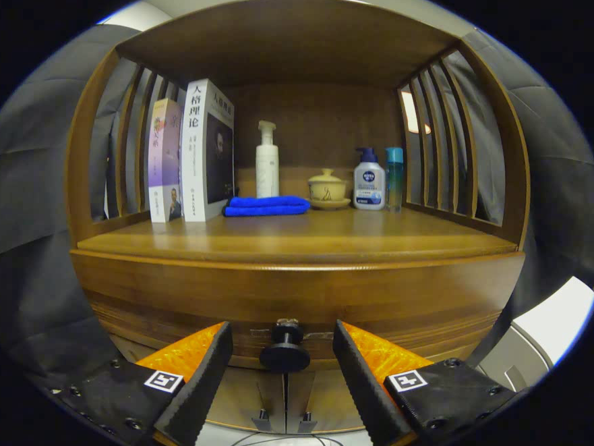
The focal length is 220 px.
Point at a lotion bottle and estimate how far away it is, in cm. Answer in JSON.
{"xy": [369, 179], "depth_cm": 38.8}
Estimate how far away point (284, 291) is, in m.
0.16
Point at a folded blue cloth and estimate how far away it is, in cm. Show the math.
Pixel: (266, 205)
Opposite edges: (224, 207), (309, 204)
Span in pixels = √((309 − 224)² + (207 − 204)²) = 85 px
Physical span ≈ 13.5 cm
Distance = focal length × physical span ÷ span in pixels = 220 × 13.5 ÷ 85 = 34.9 cm
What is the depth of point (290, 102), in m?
0.44
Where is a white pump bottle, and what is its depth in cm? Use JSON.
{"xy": [267, 160], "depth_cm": 38.1}
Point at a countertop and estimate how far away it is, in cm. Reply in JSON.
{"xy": [295, 243], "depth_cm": 19.3}
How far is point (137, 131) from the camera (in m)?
0.28
